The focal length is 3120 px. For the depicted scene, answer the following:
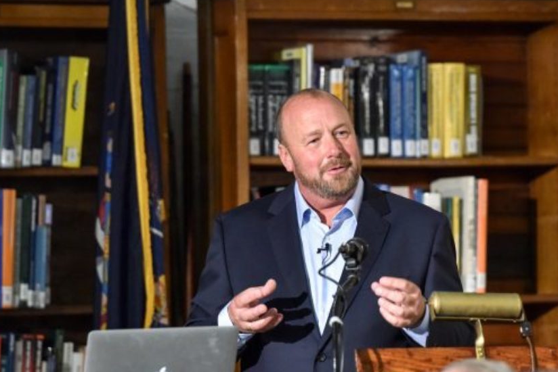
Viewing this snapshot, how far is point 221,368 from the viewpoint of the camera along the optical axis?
6382mm

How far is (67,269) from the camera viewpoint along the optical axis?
10424 millimetres

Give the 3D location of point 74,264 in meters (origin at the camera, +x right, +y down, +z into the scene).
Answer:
(-0.68, 0.26, 10.44)

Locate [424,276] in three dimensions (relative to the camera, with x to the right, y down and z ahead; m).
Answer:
(0.36, 0.23, 7.76)

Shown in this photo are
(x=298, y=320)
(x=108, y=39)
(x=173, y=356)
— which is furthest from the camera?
(x=108, y=39)

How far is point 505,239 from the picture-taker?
10785 millimetres

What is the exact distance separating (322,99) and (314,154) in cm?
20

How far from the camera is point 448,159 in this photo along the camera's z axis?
10.2 metres

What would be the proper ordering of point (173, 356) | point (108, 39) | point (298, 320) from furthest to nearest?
point (108, 39) > point (298, 320) > point (173, 356)

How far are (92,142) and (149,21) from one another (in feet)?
2.60

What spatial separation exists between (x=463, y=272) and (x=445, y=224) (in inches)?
91.9

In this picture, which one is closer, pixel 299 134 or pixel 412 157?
pixel 299 134

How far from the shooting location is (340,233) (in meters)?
7.94

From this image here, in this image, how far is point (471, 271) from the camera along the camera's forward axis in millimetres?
10216

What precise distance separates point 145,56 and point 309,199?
163 centimetres

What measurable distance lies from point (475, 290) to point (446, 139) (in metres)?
0.51

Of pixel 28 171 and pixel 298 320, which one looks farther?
pixel 28 171

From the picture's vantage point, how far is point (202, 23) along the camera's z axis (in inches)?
398

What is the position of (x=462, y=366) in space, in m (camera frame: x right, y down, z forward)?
(0.28, 0.27, 4.73)

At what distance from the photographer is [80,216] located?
10.5 m

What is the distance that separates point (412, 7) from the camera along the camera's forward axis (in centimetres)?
1009

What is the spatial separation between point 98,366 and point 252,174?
402 cm

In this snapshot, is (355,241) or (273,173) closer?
(355,241)
